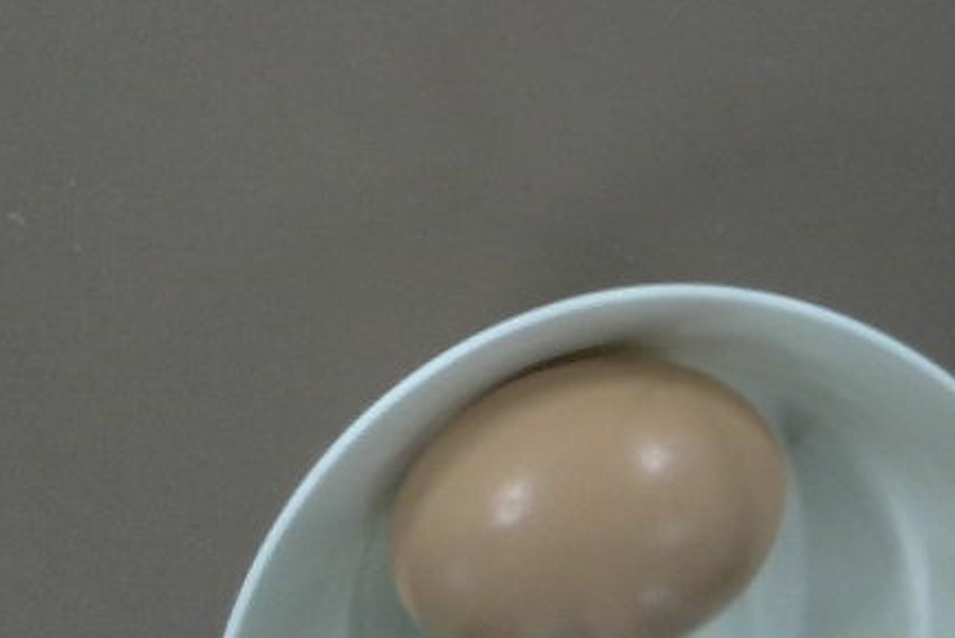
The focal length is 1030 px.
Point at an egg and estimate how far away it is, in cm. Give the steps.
Pixel: (592, 511)
Opposite edges: (400, 592), (773, 432)
Size in the image = √((773 − 400)² + (592 − 432)²) = 406 px
Physical size ≈ 6.0 cm
Distance = focal length × physical size / size in the image = 1030 × 6.0 / 406 = 15.2 cm
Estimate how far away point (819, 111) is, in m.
0.188
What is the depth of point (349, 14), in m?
0.189
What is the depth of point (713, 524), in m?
0.143
